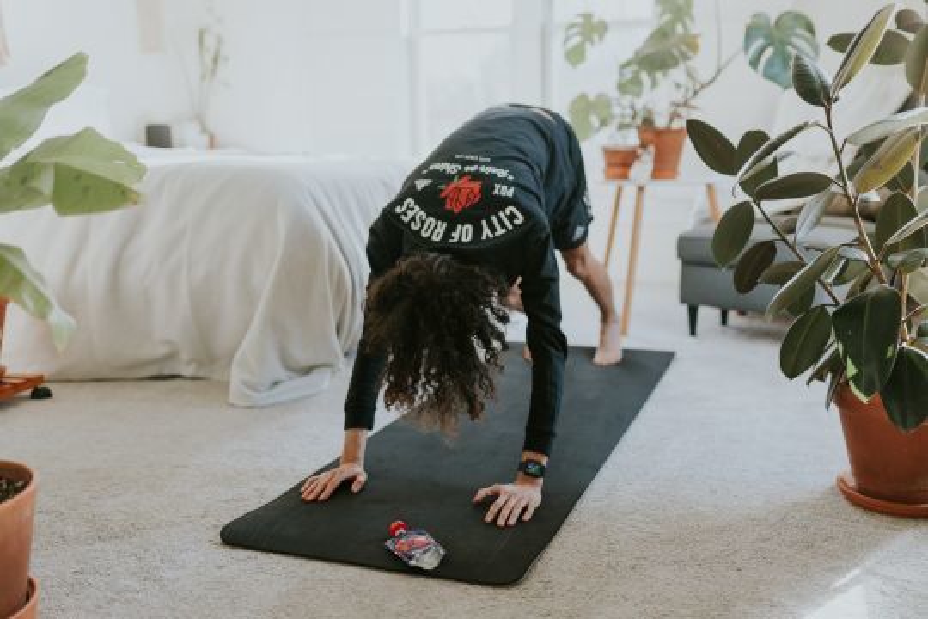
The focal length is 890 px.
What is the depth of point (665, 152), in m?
3.453
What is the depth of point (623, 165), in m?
3.475
